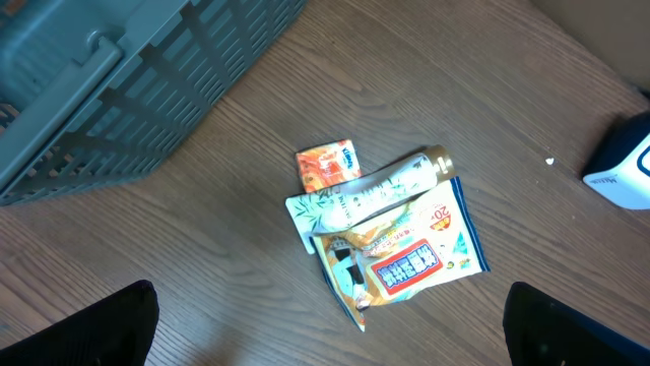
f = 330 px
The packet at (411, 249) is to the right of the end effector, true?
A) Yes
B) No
A
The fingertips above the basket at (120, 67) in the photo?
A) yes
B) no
B
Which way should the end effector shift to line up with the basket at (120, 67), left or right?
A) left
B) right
A
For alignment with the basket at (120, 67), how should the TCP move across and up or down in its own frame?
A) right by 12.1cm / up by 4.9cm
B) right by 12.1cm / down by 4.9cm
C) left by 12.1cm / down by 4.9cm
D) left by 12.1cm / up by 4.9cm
D
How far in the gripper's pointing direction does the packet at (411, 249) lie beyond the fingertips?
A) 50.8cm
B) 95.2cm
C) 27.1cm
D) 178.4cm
C
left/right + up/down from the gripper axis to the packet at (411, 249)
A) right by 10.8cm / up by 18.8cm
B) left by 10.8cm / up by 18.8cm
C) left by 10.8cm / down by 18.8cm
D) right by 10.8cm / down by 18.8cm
D
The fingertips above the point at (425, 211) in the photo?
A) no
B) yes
A
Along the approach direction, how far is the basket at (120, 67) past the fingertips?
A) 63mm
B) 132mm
B
